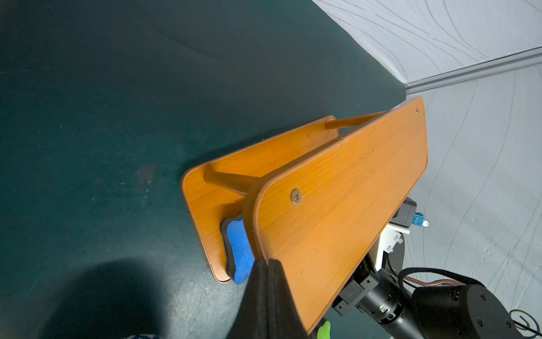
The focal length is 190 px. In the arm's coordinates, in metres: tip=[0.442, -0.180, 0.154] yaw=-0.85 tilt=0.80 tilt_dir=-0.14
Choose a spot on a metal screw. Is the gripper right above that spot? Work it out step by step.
Metal screw: at (296, 195)
Where the gripper would land: (189, 217)
Error right in the image ≈ 0.012 m
Error up in the image ≈ 0.035 m
Image right, in the arm's axes = (cos(yaw), sin(yaw)) = (cos(-0.85), sin(-0.85)) = (0.660, -0.751)
Image up, in the arm's axes = (-sin(yaw), cos(yaw)) = (0.751, 0.660)
Move = error right × image right + error up × image up = 0.012 × (0.660, -0.751) + 0.035 × (0.751, 0.660) = (0.034, 0.014) m
Goal = tip + move = (0.442, -0.180) + (0.034, 0.014) = (0.476, -0.166) m
Length of the move = √(0.034² + 0.014²) = 0.037 m
Lined up (within 0.02 m)? 0.037 ≥ 0.02, so no
